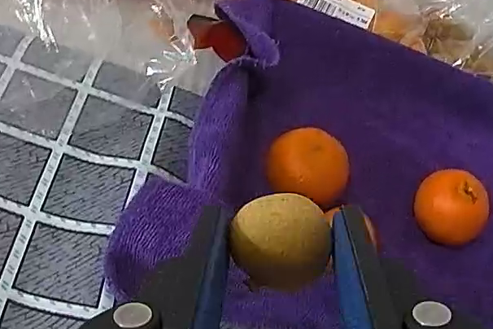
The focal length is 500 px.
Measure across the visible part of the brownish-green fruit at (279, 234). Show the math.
Real span ≈ 2.3 cm
Opposite edges: (279, 193), (279, 289)
Span in the image = 289 − 193 = 96 px
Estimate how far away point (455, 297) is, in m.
0.232
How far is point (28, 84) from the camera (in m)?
0.237
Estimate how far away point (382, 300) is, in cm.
8.2
